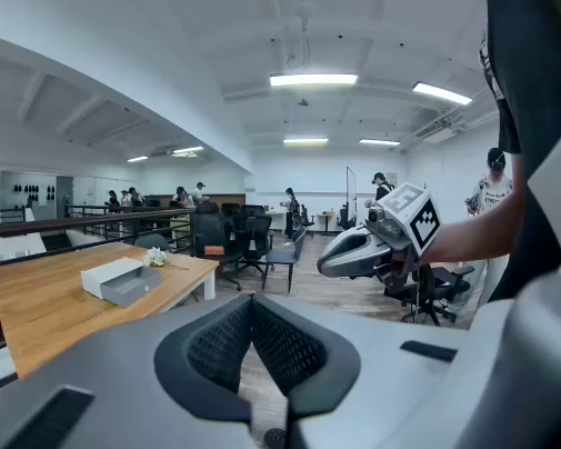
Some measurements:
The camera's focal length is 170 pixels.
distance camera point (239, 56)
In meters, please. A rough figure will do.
About 2.12 m.

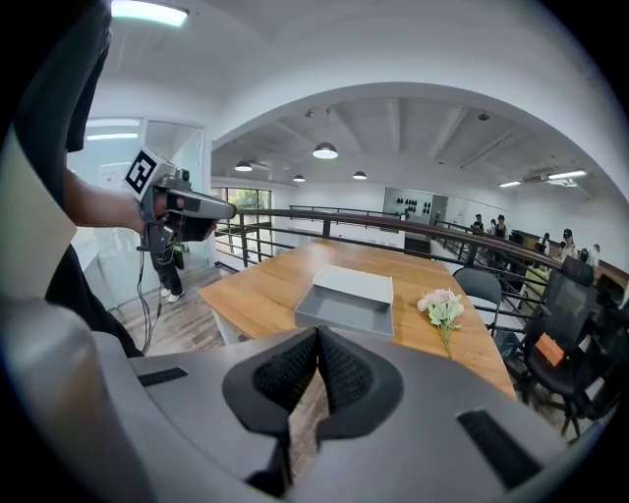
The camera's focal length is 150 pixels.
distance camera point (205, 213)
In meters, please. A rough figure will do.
About 0.19 m.

